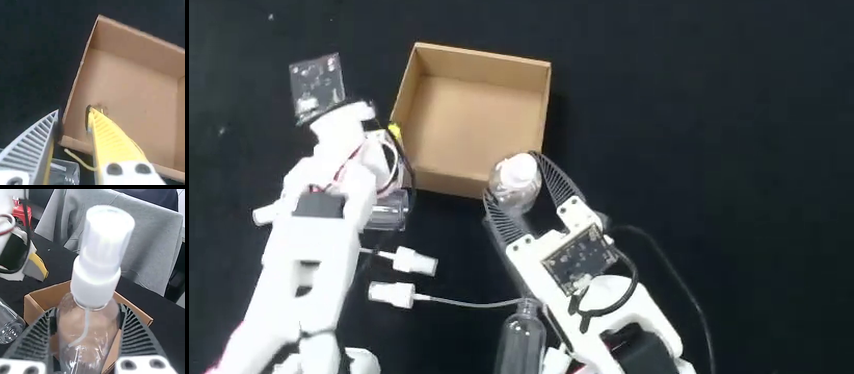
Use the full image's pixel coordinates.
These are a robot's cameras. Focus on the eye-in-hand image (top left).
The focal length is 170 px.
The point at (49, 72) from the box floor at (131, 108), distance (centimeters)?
roughly 12.6 centimeters
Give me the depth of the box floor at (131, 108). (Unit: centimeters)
Looks like 25.0 centimeters.
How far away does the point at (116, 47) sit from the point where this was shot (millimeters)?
264 millimeters or so.
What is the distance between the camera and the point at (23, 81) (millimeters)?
Its depth is about 232 millimeters.
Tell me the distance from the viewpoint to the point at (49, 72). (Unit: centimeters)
Its depth is about 24.7 centimeters.
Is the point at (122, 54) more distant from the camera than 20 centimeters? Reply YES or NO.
YES
